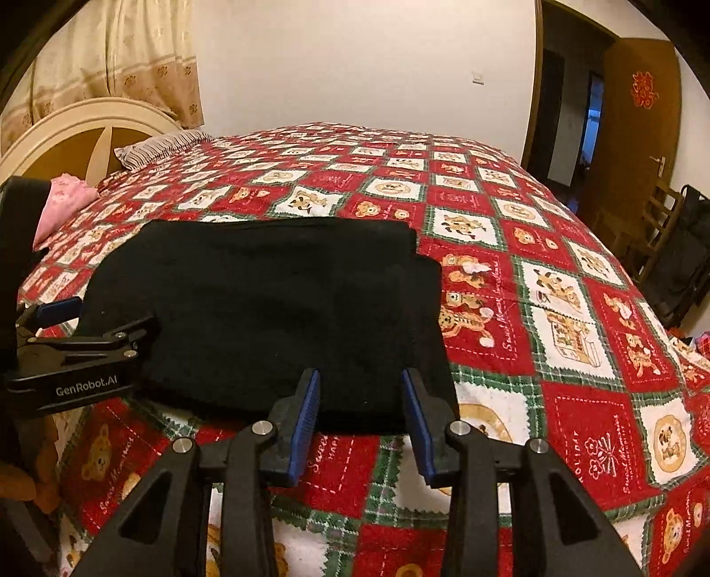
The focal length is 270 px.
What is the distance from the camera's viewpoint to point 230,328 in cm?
13.8

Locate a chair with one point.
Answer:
(657, 222)

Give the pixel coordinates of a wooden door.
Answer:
(639, 120)

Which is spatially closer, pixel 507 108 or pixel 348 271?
pixel 348 271

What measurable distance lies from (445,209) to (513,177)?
0.342m

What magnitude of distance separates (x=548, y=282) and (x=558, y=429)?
0.517 ft

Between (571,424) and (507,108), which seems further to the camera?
(507,108)

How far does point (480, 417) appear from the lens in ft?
0.419

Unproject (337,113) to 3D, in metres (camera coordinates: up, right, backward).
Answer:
(1.409, -0.147, -1.636)

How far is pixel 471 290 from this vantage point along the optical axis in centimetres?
20.5

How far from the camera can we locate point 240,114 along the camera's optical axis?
1.592 metres

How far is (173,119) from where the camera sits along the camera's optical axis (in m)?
1.208

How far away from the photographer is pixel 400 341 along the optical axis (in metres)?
0.128

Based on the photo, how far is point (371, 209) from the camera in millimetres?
318

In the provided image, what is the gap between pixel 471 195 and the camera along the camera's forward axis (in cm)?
37.7

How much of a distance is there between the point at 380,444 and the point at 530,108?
2.379 m

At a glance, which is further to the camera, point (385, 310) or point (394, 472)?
point (385, 310)

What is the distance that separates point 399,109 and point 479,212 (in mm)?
1820

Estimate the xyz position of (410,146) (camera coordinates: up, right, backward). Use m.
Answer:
(0.439, 0.145, -0.650)
